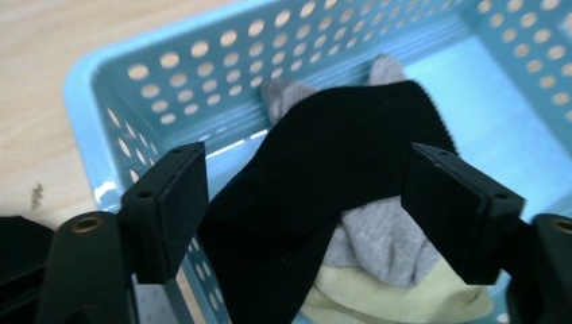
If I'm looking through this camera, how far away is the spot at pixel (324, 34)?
182 mm
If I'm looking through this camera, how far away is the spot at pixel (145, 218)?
69 mm
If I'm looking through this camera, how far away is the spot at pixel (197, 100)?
176 mm
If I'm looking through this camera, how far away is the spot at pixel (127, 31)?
219 mm
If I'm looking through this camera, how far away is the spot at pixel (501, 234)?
71 mm
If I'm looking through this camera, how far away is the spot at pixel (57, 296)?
50 mm
